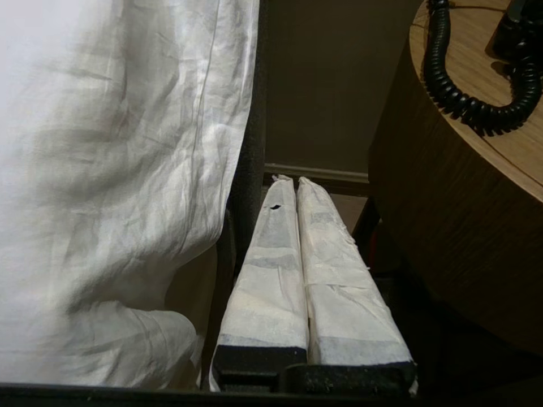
more distant of the point at (119, 147) / the point at (421, 61): point at (421, 61)
point-to-point distance the point at (11, 103)–the point at (119, 147) (inches): 2.2
spatial distance the point at (421, 61) to the point at (341, 136) (inches): 21.4
the point at (408, 220)/the point at (11, 103) farther from lens: point at (408, 220)
